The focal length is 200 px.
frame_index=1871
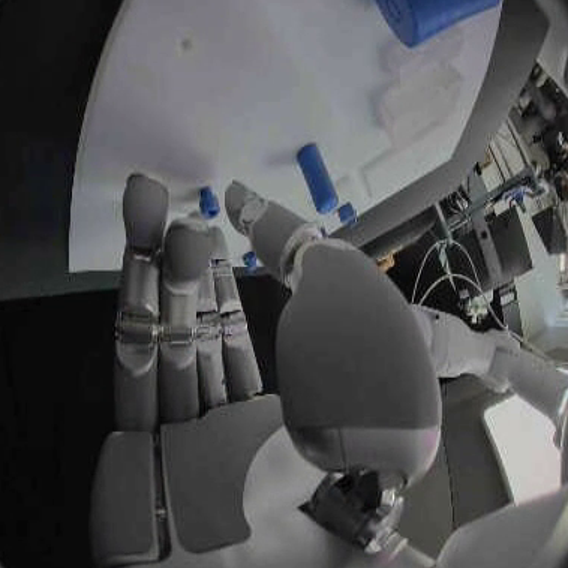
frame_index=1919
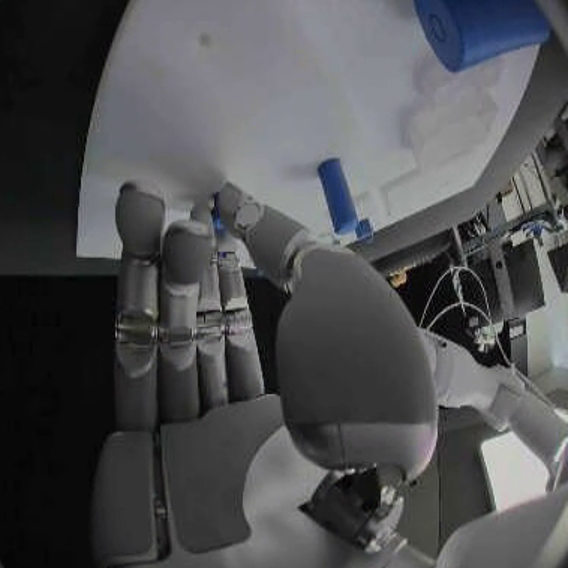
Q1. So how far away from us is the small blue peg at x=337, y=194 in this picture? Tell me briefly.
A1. Roughly 4.6 inches from the viewpoint.

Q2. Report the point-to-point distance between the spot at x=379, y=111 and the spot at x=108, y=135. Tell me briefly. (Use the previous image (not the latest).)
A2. Around 7.1 inches, point to point.

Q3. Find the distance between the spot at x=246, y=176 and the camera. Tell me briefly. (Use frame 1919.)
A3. Roughly 4.9 inches.

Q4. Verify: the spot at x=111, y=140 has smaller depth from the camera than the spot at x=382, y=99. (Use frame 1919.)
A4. yes

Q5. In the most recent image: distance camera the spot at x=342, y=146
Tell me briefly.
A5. Maybe 4.9 inches.

